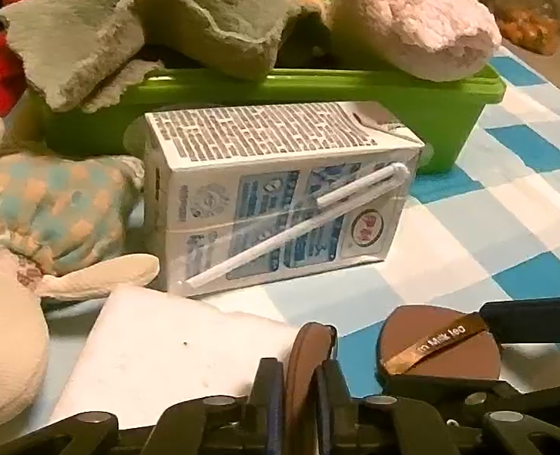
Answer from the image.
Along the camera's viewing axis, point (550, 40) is 150 cm out.
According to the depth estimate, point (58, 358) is 20 cm from the camera.
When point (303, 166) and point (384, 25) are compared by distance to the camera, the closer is point (303, 166).
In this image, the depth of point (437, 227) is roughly 29 cm.
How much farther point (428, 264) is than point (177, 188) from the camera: 8 cm.
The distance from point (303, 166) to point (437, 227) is 11 cm.
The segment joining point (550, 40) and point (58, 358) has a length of 168 cm.
